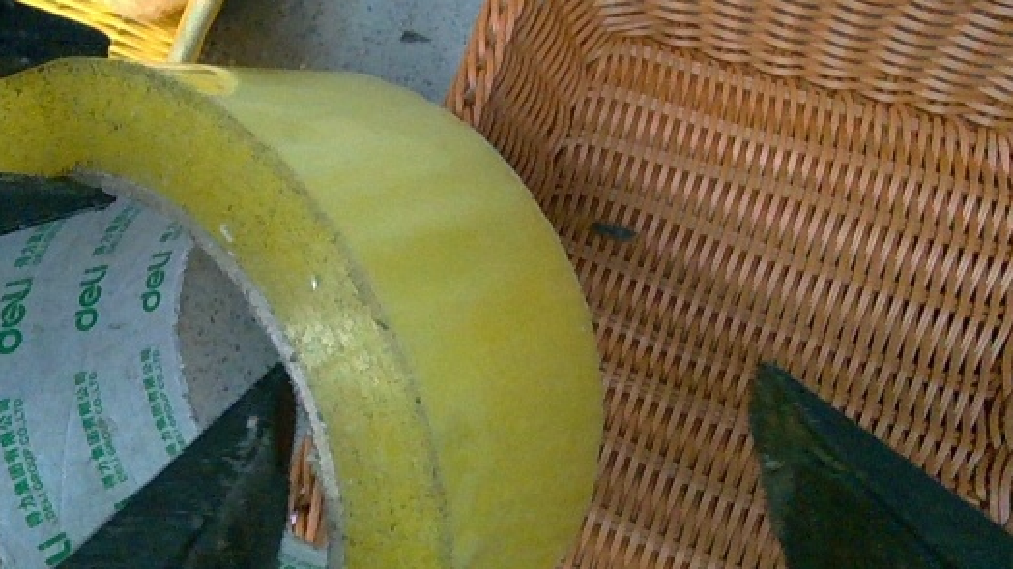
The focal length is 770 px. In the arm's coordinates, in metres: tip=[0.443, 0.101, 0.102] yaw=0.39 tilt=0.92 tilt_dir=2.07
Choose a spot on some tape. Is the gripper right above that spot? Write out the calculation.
Tape: at (370, 248)
Going straight down, the gripper lands at: (506, 381)
Gap right in the picture ≈ -0.014 m
Gap up in the picture ≈ 0.011 m
Picture right, in the arm's axes = (cos(yaw), sin(yaw)) = (cos(0.39), sin(0.39)) = (0.925, 0.380)
Picture up, in the arm's axes = (-sin(yaw), cos(yaw)) = (-0.380, 0.925)
Move = gap right · picture right + gap up · picture up = -0.014 · (0.925, 0.380) + 0.011 · (-0.380, 0.925) = (-0.017, 0.005) m
Target = tip + move = (0.443, 0.101) + (-0.017, 0.005) = (0.426, 0.106) m
Distance to move = √((-0.017)² + 0.005²) = 0.018 m
Lined up (within 0.02 m)? 0.018 < 0.02, so yes
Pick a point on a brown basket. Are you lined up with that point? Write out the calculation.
Brown basket: at (778, 113)
Going straight down, the gripper lands at: (506, 381)
Gap right in the picture ≈ 0.099 m
Gap up in the picture ≈ 0.133 m
Picture right, in the arm's axes = (cos(yaw), sin(yaw)) = (cos(0.39), sin(0.39)) = (0.925, 0.380)
Picture up, in the arm's axes = (-sin(yaw), cos(yaw)) = (-0.380, 0.925)
Move = gap right · picture right + gap up · picture up = 0.099 · (0.925, 0.380) + 0.133 · (-0.380, 0.925) = (0.041, 0.161) m
Target = tip + move = (0.443, 0.101) + (0.041, 0.161) = (0.484, 0.262) m
Distance to move = √(0.041² + 0.161²) = 0.166 m
Lined up (within 0.02 m)? 0.166 ≥ 0.02, so no
